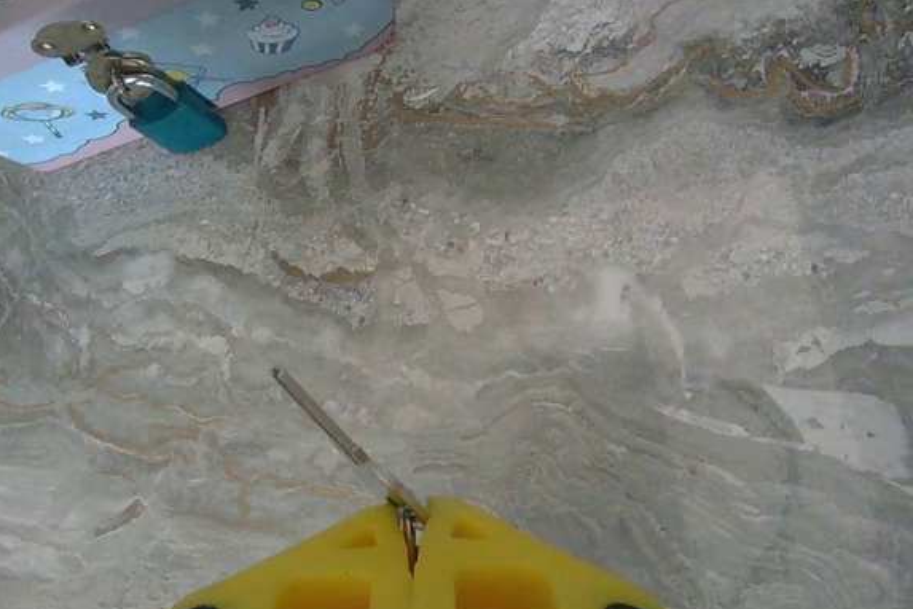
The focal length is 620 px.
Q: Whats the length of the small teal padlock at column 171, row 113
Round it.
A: 4 centimetres
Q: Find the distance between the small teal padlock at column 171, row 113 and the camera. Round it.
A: 22 centimetres
